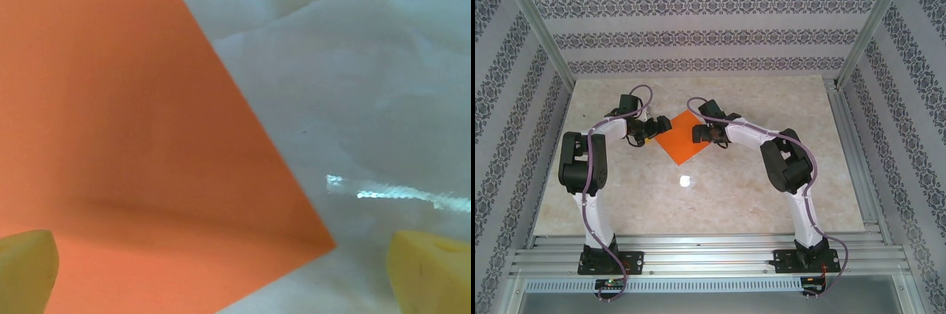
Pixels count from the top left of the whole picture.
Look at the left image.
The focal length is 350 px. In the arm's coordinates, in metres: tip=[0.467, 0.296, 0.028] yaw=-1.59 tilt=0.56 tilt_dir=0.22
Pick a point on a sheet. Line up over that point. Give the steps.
Sheet: pixel (88, 121)
Where the gripper would land: (229, 233)
Offset right in the picture ≈ -0.048 m
Offset up in the picture ≈ 0.035 m
Picture right, in the arm's axes = (cos(yaw), sin(yaw)) = (cos(-1.59), sin(-1.59)) = (-0.019, -1.000)
Picture up, in the arm's axes = (-sin(yaw), cos(yaw)) = (1.000, -0.019)
Move = offset right * picture right + offset up * picture up = -0.048 * (-0.019, -1.000) + 0.035 * (1.000, -0.019) = (0.036, 0.047) m
New position = tip + move = (0.467, 0.296) + (0.036, 0.047) = (0.503, 0.343) m
Length of the move = sqrt(0.036^2 + 0.047^2) = 0.059 m
Already lined up (within 0.02 m)? 0.059 >= 0.02, so no
